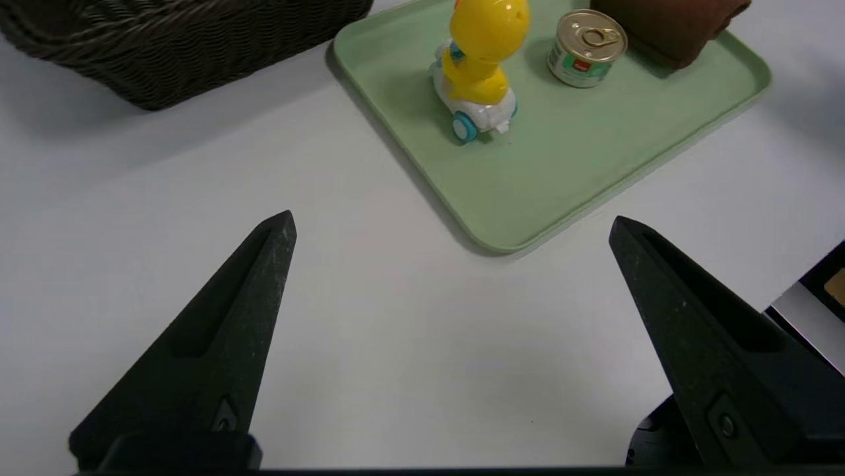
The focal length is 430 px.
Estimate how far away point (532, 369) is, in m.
0.298
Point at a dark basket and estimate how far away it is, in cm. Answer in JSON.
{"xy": [162, 48], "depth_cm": 29.7}
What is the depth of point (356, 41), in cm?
40.7
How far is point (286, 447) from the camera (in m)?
0.266
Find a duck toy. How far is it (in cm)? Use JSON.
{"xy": [491, 22], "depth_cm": 28.1}
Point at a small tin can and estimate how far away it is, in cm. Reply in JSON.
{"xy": [591, 40], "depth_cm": 38.9}
